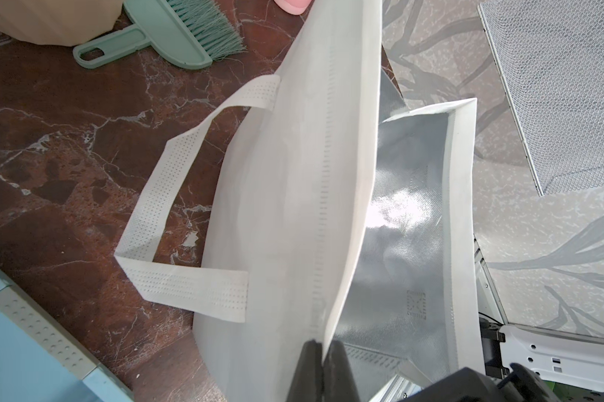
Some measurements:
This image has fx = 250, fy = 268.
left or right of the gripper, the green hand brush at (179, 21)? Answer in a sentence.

The green hand brush at (179, 21) is positioned to the gripper's left.

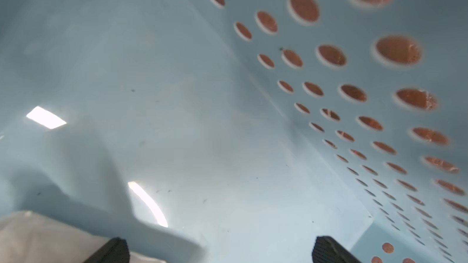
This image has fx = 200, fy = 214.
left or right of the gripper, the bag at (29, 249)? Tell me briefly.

The bag at (29, 249) is positioned to the gripper's left.

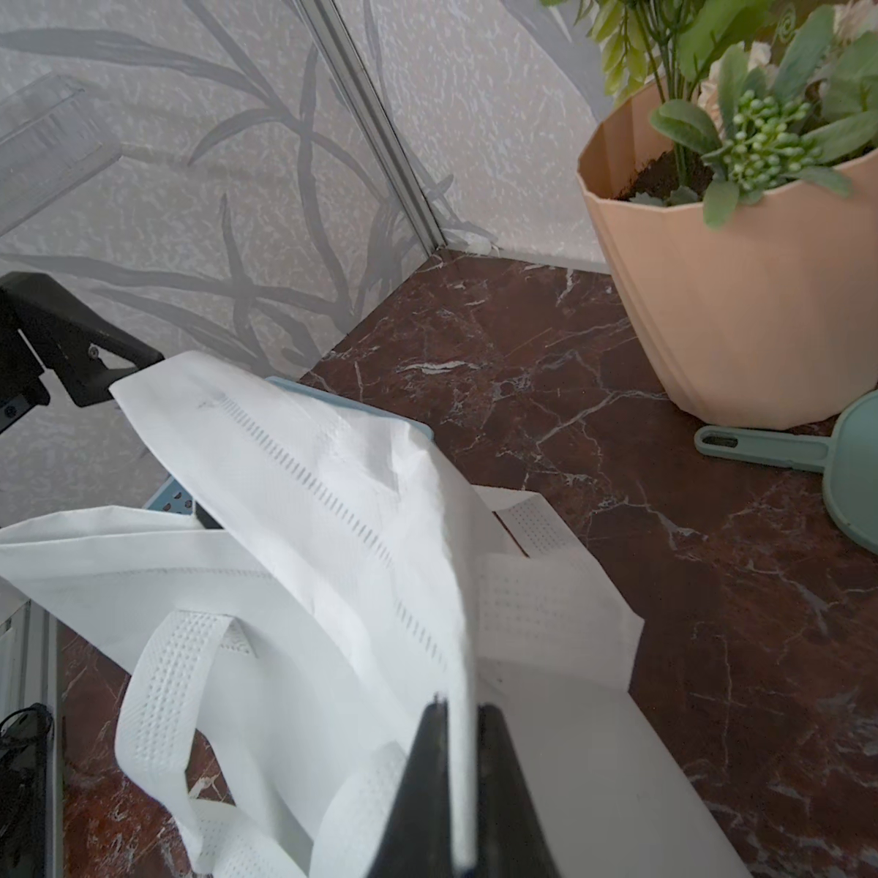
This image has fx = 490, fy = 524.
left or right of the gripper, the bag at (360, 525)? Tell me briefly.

The bag at (360, 525) is positioned to the gripper's left.

